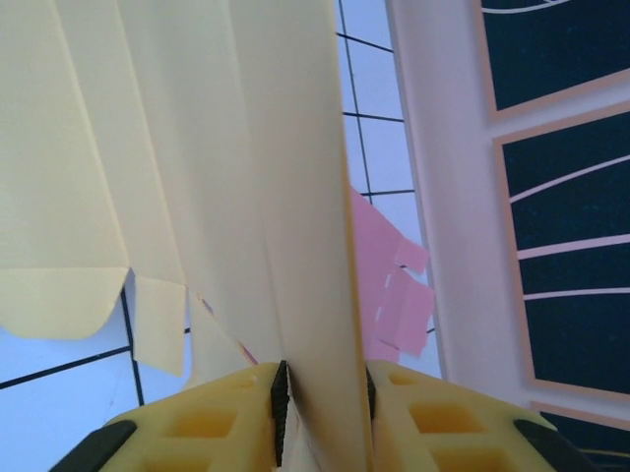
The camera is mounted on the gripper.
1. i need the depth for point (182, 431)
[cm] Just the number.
6.9
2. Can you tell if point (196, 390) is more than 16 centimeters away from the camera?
Nope.
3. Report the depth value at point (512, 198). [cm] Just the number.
49.5
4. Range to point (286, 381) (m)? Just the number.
0.090
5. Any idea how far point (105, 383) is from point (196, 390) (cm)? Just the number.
24.7
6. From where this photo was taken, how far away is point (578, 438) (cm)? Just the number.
47.4
